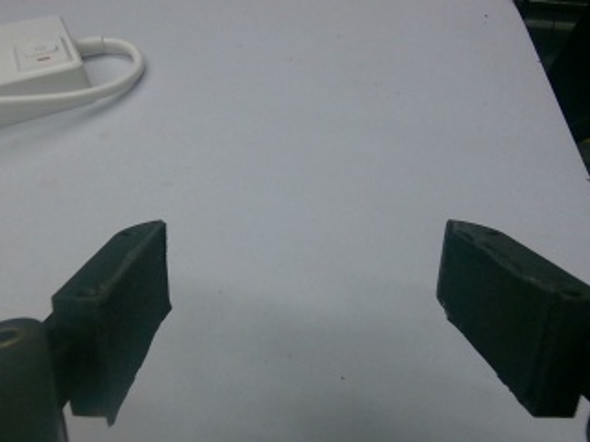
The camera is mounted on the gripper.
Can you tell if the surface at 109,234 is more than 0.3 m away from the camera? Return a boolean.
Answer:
False
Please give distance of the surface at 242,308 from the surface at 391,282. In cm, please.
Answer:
approx 5.9 cm
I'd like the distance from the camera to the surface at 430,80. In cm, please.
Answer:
Maybe 26.6 cm.
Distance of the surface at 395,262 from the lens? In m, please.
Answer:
Roughly 0.166 m.
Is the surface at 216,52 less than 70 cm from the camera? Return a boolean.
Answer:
True
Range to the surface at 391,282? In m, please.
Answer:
Its depth is about 0.160 m.
